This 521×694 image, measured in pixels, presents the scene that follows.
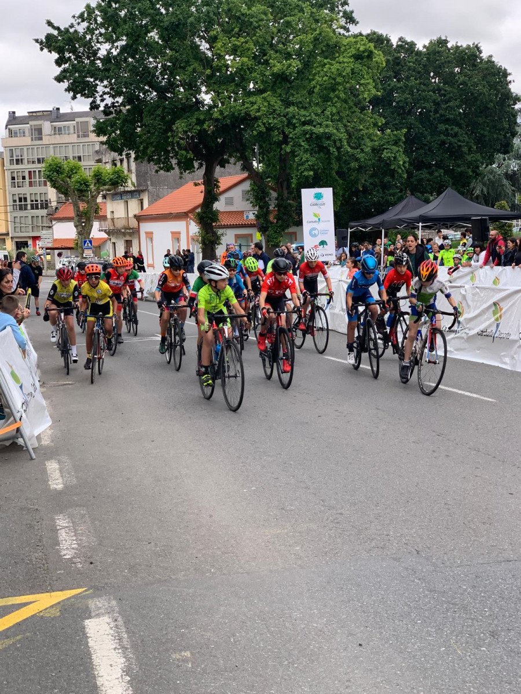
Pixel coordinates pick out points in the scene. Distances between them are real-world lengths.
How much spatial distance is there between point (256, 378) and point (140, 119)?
98.9 feet

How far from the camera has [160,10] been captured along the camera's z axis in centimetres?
3675

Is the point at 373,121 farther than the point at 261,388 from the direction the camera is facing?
Yes

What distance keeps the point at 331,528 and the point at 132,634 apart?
6.24 ft

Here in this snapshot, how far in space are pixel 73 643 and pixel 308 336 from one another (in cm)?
1416

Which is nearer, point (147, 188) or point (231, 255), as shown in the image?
point (231, 255)

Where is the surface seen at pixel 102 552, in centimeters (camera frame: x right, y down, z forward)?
(-102, 133, 514)

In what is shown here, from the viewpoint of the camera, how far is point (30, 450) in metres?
7.73

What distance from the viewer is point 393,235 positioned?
4544 cm

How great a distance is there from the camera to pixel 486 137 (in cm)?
5222

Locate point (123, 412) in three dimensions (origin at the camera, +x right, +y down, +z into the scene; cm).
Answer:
(-171, 82, 995)

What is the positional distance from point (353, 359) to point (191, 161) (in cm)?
3048

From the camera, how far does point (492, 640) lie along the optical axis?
3846 millimetres

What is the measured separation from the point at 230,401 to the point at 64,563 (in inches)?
201

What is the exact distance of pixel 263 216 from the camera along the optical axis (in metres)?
45.0

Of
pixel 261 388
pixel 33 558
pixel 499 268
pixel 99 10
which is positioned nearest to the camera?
pixel 33 558

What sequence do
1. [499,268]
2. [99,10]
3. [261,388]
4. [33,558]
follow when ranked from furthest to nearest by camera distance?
[99,10], [499,268], [261,388], [33,558]

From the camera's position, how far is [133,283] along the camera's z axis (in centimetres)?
1895

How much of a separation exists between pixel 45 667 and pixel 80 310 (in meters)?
11.6

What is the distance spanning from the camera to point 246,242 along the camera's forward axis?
58438 mm

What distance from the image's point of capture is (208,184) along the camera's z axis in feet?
138

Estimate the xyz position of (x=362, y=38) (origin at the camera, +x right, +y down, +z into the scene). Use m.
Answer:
(4.97, -15.10, 39.00)

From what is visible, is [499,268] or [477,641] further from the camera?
[499,268]
